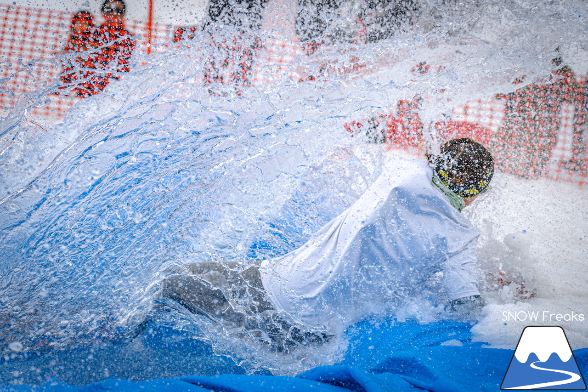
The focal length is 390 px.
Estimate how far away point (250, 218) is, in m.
1.810
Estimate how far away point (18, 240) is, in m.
1.570
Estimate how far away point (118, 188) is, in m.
1.662
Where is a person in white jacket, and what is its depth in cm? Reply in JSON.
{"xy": [365, 249], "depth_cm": 136.5}
